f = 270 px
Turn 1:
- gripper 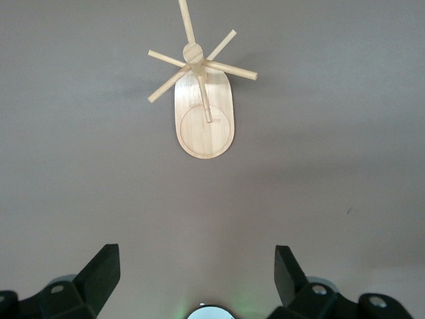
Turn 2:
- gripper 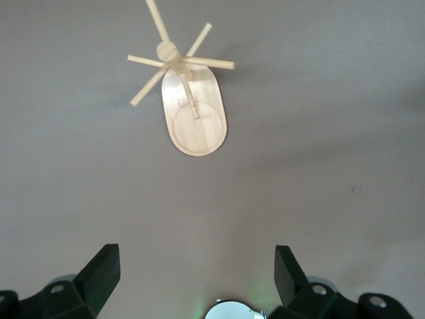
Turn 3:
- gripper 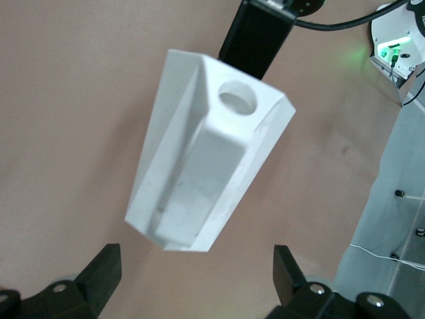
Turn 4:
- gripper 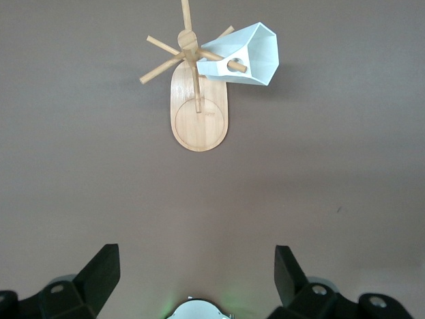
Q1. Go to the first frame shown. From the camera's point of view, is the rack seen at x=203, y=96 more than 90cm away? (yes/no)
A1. No

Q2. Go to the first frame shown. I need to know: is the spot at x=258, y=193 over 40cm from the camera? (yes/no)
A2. Yes

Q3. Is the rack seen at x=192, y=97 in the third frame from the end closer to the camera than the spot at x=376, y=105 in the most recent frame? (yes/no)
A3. Yes

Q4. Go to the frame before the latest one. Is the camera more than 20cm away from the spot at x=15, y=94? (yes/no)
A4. Yes

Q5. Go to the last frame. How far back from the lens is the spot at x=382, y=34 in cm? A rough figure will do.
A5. 61cm

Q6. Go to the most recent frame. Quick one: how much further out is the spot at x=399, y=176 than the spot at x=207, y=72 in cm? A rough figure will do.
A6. 27cm

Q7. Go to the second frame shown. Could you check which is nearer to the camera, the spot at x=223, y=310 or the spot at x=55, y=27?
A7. The spot at x=55, y=27

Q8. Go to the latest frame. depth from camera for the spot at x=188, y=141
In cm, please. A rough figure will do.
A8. 64cm

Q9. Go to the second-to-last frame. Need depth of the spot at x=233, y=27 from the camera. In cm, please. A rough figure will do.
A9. 23cm

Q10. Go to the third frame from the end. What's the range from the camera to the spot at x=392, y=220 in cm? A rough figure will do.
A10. 69cm

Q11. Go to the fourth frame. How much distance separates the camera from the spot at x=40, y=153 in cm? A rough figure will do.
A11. 66cm

